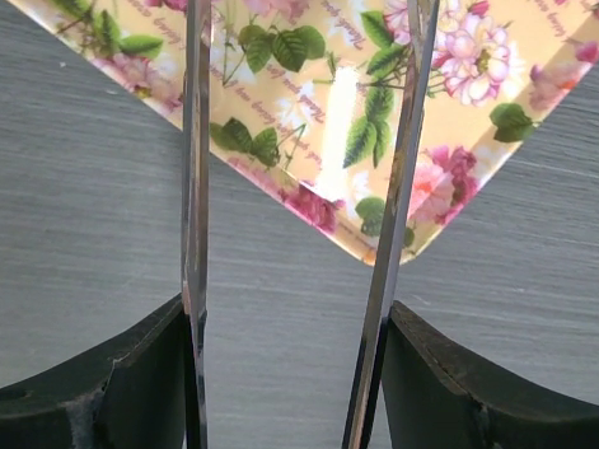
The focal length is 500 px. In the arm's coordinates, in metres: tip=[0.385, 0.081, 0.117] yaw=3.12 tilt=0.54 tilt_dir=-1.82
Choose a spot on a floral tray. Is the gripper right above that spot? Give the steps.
Floral tray: pixel (310, 19)
Where the gripper would land: (263, 212)
Error right in the image ≈ 0.021 m
Error up in the image ≈ 0.087 m
Image right, in the arm's axes = (cos(yaw), sin(yaw)) = (cos(3.12), sin(3.12)) = (-1.000, 0.022)
Image up, in the arm's axes = (-sin(yaw), cos(yaw)) = (-0.022, -1.000)
Move = error right · image right + error up · image up = 0.021 · (-1.000, 0.022) + 0.087 · (-0.022, -1.000) = (-0.023, -0.087) m
New position = tip + move = (0.385, 0.081) + (-0.023, -0.087) = (0.362, -0.006) m
Length of the move = √((-0.023)² + (-0.087)²) = 0.090 m
Lined up (within 0.02 m)? 0.090 ≥ 0.02, so no
